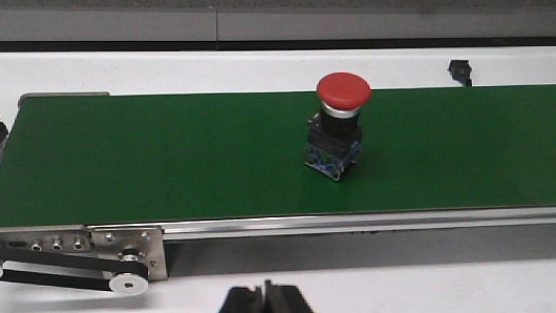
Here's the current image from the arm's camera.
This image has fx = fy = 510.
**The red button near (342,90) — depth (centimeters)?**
35.6

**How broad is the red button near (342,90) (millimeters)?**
37

